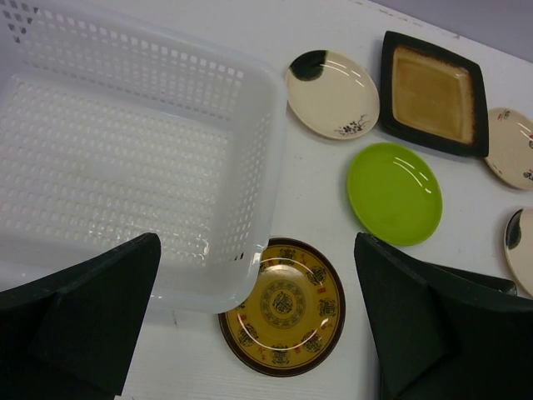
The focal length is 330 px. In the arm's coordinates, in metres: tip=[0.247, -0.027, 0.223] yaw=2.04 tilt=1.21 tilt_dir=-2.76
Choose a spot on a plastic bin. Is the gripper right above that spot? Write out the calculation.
Plastic bin: pixel (139, 128)
Spot straight below the gripper: (219, 276)
Gap right in the image ≈ -0.100 m
Gap up in the image ≈ 0.179 m
Image right, in the arm's axes = (cos(yaw), sin(yaw)) = (cos(2.04), sin(2.04)) = (-0.452, 0.892)
Image up, in the arm's axes = (-sin(yaw), cos(yaw)) = (-0.892, -0.452)
Move = gap right · image right + gap up · image up = -0.100 · (-0.452, 0.892) + 0.179 · (-0.892, -0.452) = (-0.114, -0.170) m
Target = tip + move = (0.247, -0.027) + (-0.114, -0.170) = (0.133, -0.197) m
Distance to move = √((-0.114)² + (-0.170)²) = 0.205 m
Lined up (within 0.02 m)? 0.205 ≥ 0.02, so no
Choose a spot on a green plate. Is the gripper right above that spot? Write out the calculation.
Green plate: pixel (395, 195)
Spot straight below the gripper: (219, 276)
Gap right in the image ≈ 0.246 m
Gap up in the image ≈ 0.124 m
Image right, in the arm's axes = (cos(yaw), sin(yaw)) = (cos(2.04), sin(2.04)) = (-0.452, 0.892)
Image up, in the arm's axes = (-sin(yaw), cos(yaw)) = (-0.892, -0.452)
Move = gap right · image right + gap up · image up = 0.246 · (-0.452, 0.892) + 0.124 · (-0.892, -0.452) = (-0.222, 0.163) m
Target = tip + move = (0.247, -0.027) + (-0.222, 0.163) = (0.025, 0.136) m
Distance to move = √((-0.222)² + 0.163²) = 0.275 m
Lined up (within 0.02 m)? 0.275 ≥ 0.02, so no
